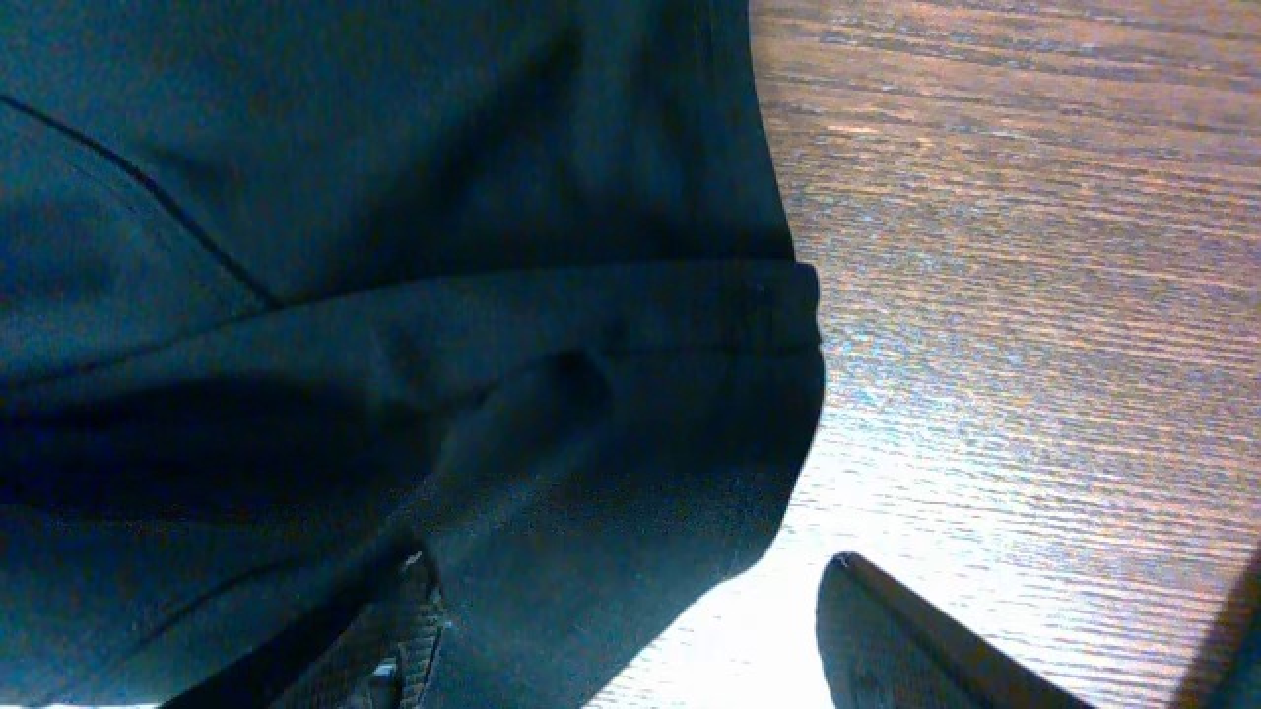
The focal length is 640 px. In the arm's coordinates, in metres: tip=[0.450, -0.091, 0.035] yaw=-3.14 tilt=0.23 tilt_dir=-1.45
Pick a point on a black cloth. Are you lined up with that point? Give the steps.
Black cloth: pixel (408, 296)
Going straight down, the gripper lands at: (629, 483)
Gap right in the image ≈ -0.044 m
Gap up in the image ≈ 0.038 m
Image right, in the arm's axes = (cos(yaw), sin(yaw)) = (cos(-3.14), sin(-3.14)) = (-1.000, -0.002)
Image up, in the arm's axes = (-sin(yaw), cos(yaw)) = (0.002, -1.000)
Move = gap right * image right + gap up * image up = -0.044 * (-1.000, -0.002) + 0.038 * (0.002, -1.000) = (0.044, -0.038) m
New position = tip + move = (0.450, -0.091) + (0.044, -0.038) = (0.494, -0.129) m
Distance to move = sqrt(0.044^2 + (-0.038)^2) = 0.058 m
Lined up (within 0.02 m)? 0.058 >= 0.02, so no
